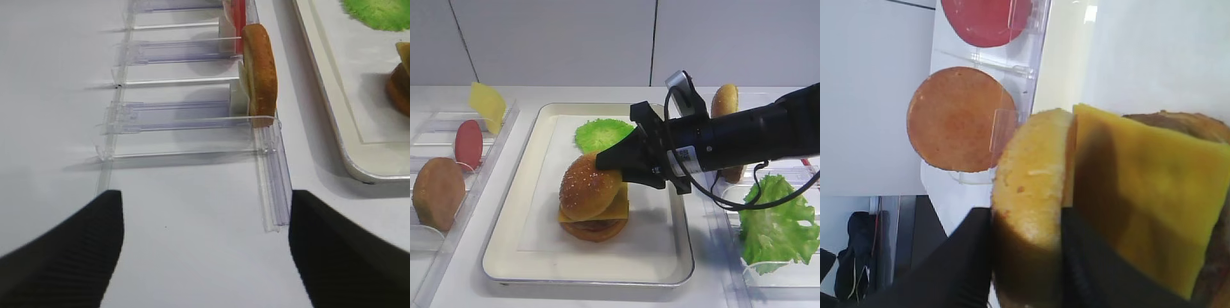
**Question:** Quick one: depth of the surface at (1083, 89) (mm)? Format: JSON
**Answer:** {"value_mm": 250}

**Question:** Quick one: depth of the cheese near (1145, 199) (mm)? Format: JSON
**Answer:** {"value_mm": 142}

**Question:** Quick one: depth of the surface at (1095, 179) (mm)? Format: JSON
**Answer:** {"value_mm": 172}

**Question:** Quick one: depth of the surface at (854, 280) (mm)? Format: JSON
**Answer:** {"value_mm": 1417}

